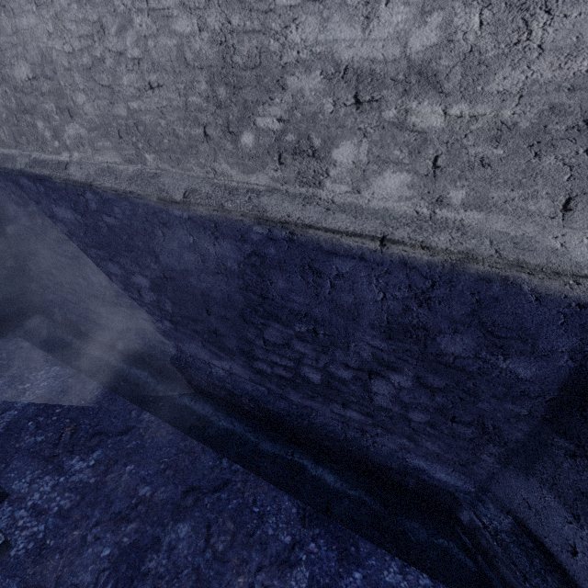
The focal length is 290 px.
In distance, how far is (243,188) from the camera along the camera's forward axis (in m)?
2.22

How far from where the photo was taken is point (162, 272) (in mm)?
2906

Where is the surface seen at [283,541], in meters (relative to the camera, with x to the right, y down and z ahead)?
(-0.09, 2.06, 2.44)

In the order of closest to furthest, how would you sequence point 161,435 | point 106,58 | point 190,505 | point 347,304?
point 347,304 < point 106,58 < point 190,505 < point 161,435

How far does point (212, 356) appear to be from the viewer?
10.7 ft

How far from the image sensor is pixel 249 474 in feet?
9.46

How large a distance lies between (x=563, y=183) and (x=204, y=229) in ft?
7.37

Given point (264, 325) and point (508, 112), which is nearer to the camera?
point (508, 112)

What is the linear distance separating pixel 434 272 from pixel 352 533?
2346 mm

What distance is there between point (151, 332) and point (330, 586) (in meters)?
3.03

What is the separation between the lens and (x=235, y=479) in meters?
2.84

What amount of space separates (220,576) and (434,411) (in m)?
2.06

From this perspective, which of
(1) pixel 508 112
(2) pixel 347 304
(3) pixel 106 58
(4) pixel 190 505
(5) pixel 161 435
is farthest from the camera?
(5) pixel 161 435

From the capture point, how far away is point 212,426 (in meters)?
3.25

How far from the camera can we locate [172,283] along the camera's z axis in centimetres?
291

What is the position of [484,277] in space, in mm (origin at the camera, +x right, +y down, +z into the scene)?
(1039, -88, 1602)

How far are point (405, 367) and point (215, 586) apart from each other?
216 cm

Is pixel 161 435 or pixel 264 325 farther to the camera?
pixel 161 435

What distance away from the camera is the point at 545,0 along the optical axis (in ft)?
3.95

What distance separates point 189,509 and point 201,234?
241cm

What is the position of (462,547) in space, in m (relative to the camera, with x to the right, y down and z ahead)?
(1.40, 2.10, 2.44)

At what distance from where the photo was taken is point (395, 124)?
1.62 meters
